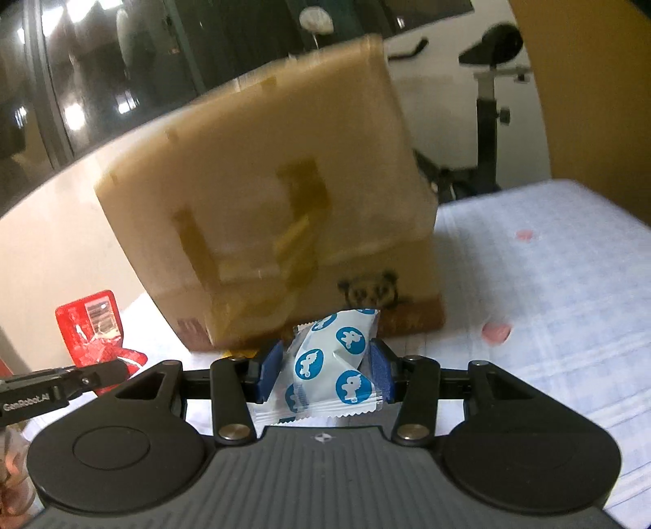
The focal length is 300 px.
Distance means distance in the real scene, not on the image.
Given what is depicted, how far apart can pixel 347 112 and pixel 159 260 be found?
224 mm

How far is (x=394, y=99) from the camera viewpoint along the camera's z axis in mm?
160

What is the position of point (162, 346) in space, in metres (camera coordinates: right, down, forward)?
(-0.226, 0.108, 0.377)

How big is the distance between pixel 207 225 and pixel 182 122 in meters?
0.085

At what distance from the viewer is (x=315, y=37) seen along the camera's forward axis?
1341mm

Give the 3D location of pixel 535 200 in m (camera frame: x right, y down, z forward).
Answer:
(0.315, -0.104, 0.363)

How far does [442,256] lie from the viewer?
333 millimetres

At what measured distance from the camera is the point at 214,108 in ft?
0.572

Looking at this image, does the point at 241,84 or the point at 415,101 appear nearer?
the point at 241,84

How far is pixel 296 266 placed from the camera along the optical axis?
0.681 ft

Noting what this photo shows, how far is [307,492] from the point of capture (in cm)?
4.1

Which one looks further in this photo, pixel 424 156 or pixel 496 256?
pixel 424 156

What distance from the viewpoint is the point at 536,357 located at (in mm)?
170

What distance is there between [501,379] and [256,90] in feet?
0.634

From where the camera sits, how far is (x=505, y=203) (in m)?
0.390

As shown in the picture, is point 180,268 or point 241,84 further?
point 180,268

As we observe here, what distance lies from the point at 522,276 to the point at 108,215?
0.415m

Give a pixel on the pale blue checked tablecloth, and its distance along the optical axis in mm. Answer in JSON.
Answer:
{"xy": [549, 292], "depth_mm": 213}
